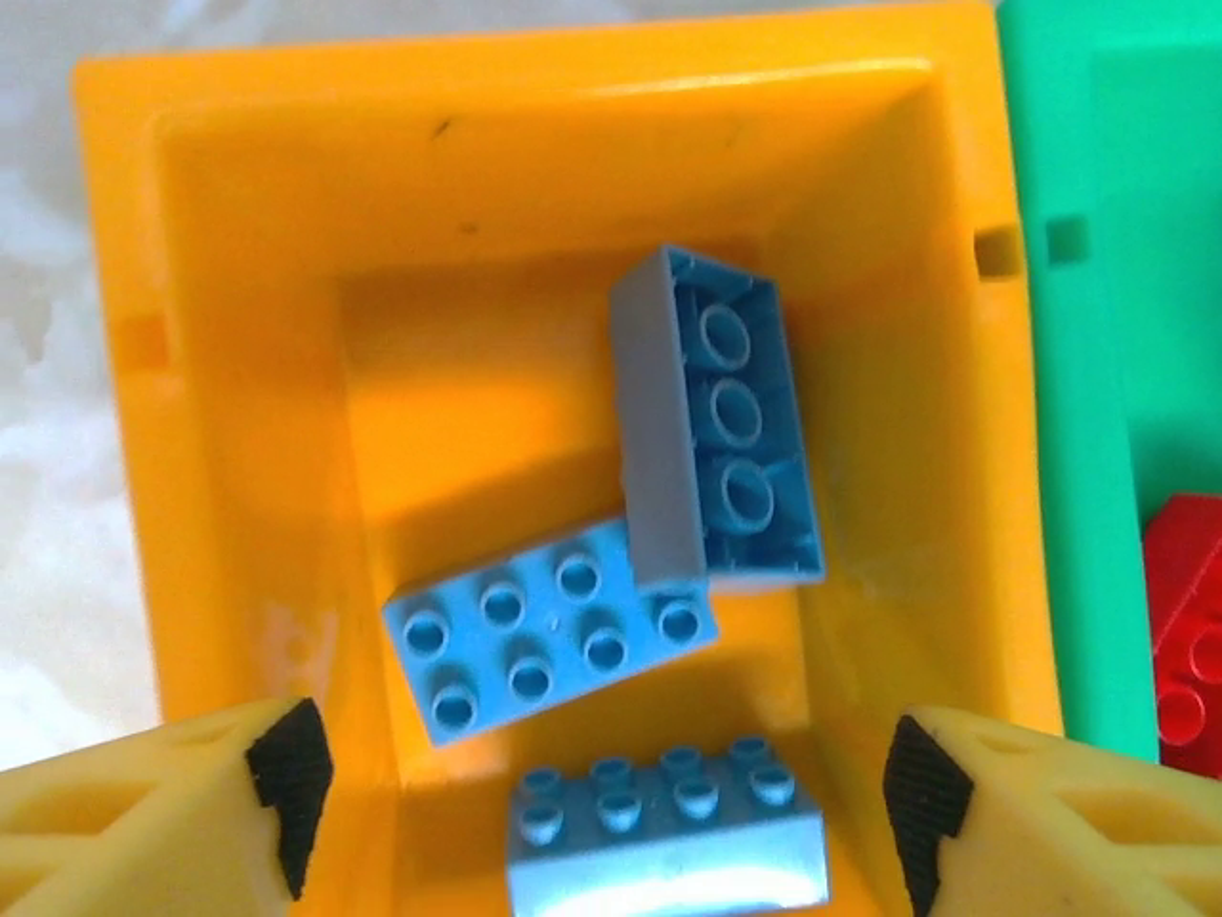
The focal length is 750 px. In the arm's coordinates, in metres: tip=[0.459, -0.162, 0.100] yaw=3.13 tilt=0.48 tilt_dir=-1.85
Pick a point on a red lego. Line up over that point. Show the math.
Red lego: pixel (1186, 533)
Spot straight below the gripper: (563, 633)
Error right in the image: about 0.144 m
Error up in the image: about 0.020 m
Image right, in the arm's axes = (cos(yaw), sin(yaw)) = (cos(3.13), sin(3.13)) = (-1.000, 0.012)
Image up, in the arm's axes = (-sin(yaw), cos(yaw)) = (-0.012, -1.000)
Move = error right * image right + error up * image up = 0.144 * (-1.000, 0.012) + 0.020 * (-0.012, -1.000) = (-0.144, -0.018) m
New position = tip + move = (0.459, -0.162) + (-0.144, -0.018) = (0.315, -0.180) m
Length of the move = sqrt((-0.144)^2 + (-0.018)^2) = 0.145 m
Lined up before the move (within 0.02 m)? 0.145 >= 0.02, so no
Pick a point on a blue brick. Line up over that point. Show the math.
Blue brick: pixel (527, 631)
Spot straight below the gripper: (563, 633)
Error right in the image: about -0.007 m
Error up in the image: about 0.001 m
Image right, in the arm's axes = (cos(yaw), sin(yaw)) = (cos(3.13), sin(3.13)) = (-1.000, 0.012)
Image up, in the arm's axes = (-sin(yaw), cos(yaw)) = (-0.012, -1.000)
Move = error right * image right + error up * image up = -0.007 * (-1.000, 0.012) + 0.001 * (-0.012, -1.000) = (0.007, -0.001) m
New position = tip + move = (0.459, -0.162) + (0.007, -0.001) = (0.466, -0.163) m
Length of the move = sqrt(0.007^2 + (-0.001)^2) = 0.007 m
Lined up before the move (within 0.02 m)? 0.007 < 0.02, so yes
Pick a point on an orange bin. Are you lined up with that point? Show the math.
Orange bin: pixel (367, 247)
Spot straight below the gripper: (563, 633)
Error right in the image: about -0.039 m
Error up in the image: about 0.077 m
Image right, in the arm's axes = (cos(yaw), sin(yaw)) = (cos(3.13), sin(3.13)) = (-1.000, 0.012)
Image up, in the arm's axes = (-sin(yaw), cos(yaw)) = (-0.012, -1.000)
Move = error right * image right + error up * image up = -0.039 * (-1.000, 0.012) + 0.077 * (-0.012, -1.000) = (0.038, -0.077) m
New position = tip + move = (0.459, -0.162) + (0.038, -0.077) = (0.497, -0.239) m
Length of the move = sqrt(0.038^2 + (-0.077)^2) = 0.086 m
Lined up (within 0.02 m)? 0.086 >= 0.02, so no
